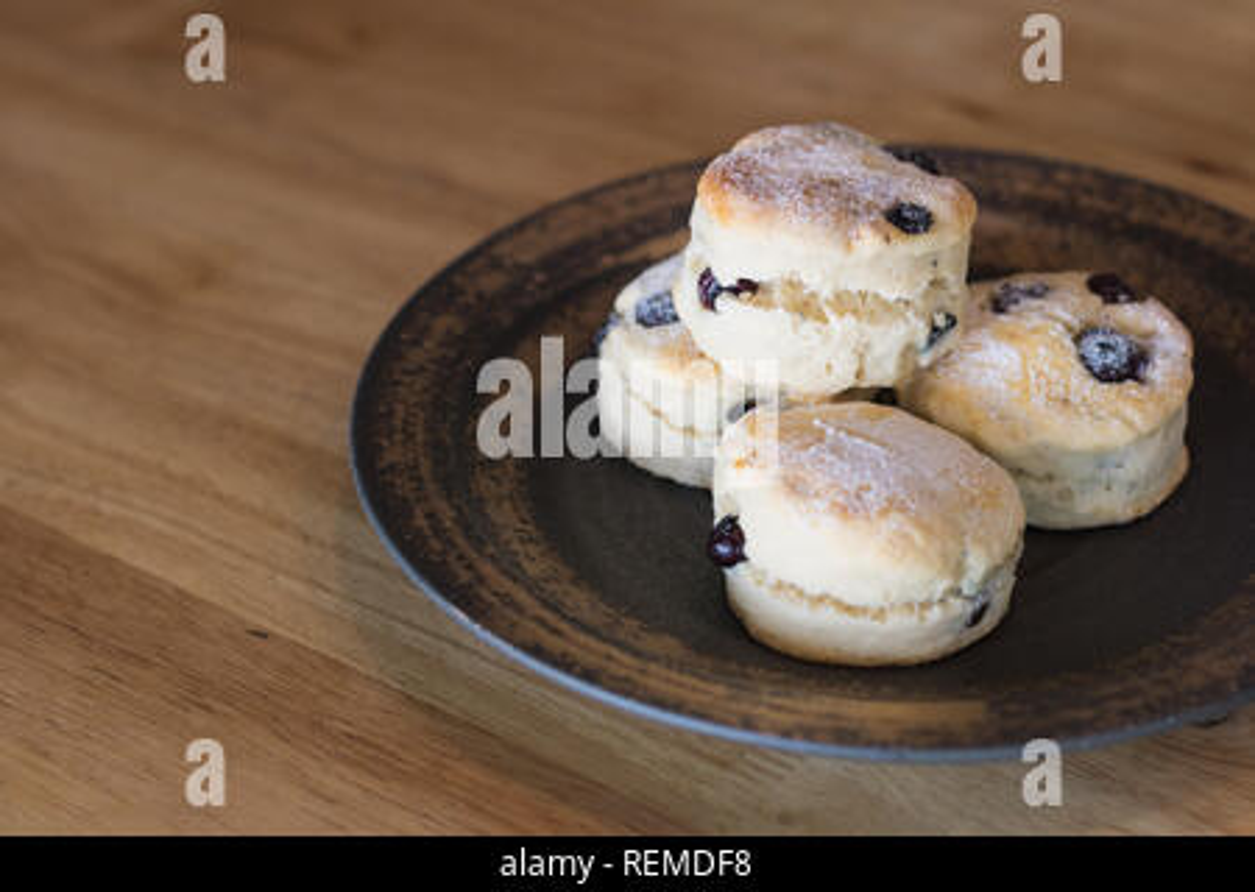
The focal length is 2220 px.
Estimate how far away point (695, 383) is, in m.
0.50
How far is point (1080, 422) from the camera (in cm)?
48.5
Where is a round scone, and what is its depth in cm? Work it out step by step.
Position in the image: (863, 533)
Opposite edges: (715, 491), (1013, 578)
Size in the image = sqrt((1013 - 715)^2 + (578 - 491)^2) = 310 px
Actual size: about 6.3 cm
Depth = focal length * actual size / size in the image = 2220 * 6.3 / 310 = 45.1 cm
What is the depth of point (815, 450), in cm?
46.0
